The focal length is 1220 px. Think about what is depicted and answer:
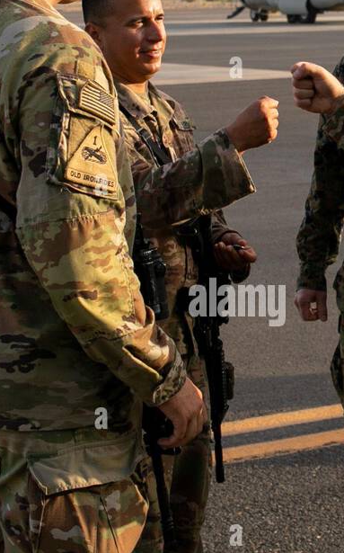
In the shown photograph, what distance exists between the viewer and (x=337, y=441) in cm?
567

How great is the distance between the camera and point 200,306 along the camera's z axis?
12.4 ft

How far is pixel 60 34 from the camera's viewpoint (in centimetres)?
254

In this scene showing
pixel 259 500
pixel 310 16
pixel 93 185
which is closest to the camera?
pixel 93 185

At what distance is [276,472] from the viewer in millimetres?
5300

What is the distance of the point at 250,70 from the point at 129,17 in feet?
75.6

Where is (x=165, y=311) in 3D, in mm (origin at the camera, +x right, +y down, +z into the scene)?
(-17, 97, 3394)

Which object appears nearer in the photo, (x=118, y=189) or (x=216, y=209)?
(x=118, y=189)

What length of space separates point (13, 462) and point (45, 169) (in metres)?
0.64

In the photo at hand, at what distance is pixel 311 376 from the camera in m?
6.63

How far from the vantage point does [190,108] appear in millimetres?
19137

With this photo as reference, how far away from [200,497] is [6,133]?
180 cm

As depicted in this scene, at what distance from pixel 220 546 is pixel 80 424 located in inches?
86.5

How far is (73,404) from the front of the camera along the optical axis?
262cm

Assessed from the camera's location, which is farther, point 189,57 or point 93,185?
point 189,57

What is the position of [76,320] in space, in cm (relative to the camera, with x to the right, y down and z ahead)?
(-19, 9, 250)

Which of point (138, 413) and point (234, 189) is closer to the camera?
point (138, 413)

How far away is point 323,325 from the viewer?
760 cm

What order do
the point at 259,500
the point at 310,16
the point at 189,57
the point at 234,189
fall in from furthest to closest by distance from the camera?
the point at 310,16, the point at 189,57, the point at 259,500, the point at 234,189

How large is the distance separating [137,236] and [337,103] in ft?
2.46

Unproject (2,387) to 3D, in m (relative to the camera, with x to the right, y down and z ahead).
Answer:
(-0.36, 0.24, 2.61)

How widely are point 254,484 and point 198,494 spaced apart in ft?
4.19

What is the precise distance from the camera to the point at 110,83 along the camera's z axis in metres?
2.63
